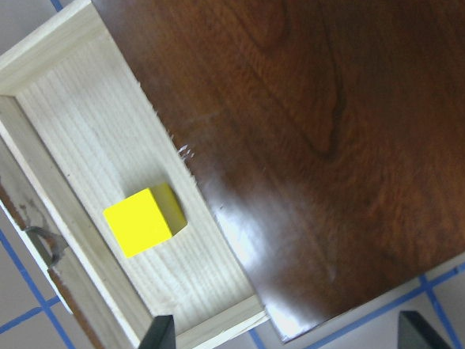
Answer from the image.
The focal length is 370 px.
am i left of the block No
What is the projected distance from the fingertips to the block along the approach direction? 18.3 centimetres
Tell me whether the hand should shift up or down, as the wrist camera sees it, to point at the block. Up
